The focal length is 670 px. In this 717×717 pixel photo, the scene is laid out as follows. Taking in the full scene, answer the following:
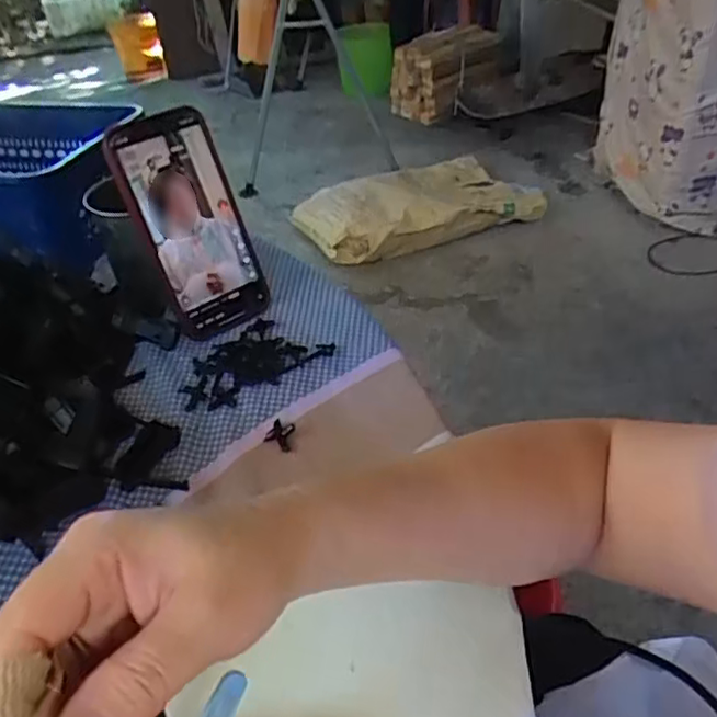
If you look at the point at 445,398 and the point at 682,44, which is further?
the point at 682,44

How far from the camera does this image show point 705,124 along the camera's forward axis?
2.08 metres

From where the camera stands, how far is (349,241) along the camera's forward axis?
6.748 ft

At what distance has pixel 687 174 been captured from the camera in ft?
7.13

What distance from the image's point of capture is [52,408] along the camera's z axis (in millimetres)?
398

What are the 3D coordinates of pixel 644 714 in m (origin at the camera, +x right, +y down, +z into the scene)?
(0.202, 0.251, 0.471)

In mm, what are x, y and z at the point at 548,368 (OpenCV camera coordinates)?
(490, 27, 1720)

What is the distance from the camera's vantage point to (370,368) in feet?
1.54

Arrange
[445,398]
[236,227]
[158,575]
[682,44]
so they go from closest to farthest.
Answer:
[158,575], [236,227], [445,398], [682,44]

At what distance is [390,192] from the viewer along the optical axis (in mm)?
2209

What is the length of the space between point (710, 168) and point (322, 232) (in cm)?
126.1

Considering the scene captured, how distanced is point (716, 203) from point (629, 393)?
0.91 metres

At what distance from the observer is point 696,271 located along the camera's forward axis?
212.4 centimetres

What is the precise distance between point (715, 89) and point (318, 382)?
2.10 meters

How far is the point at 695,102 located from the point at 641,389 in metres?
0.96

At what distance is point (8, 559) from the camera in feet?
1.17

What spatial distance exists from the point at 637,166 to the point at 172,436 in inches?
85.28

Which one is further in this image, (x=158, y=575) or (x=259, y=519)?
(x=259, y=519)

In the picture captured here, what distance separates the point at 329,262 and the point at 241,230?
1632mm

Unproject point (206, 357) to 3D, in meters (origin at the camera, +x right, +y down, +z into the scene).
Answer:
(-0.112, 0.000, 0.491)

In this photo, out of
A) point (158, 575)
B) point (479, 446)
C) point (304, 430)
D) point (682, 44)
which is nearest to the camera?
point (158, 575)

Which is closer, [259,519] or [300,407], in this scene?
[259,519]

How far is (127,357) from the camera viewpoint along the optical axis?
49.3 centimetres
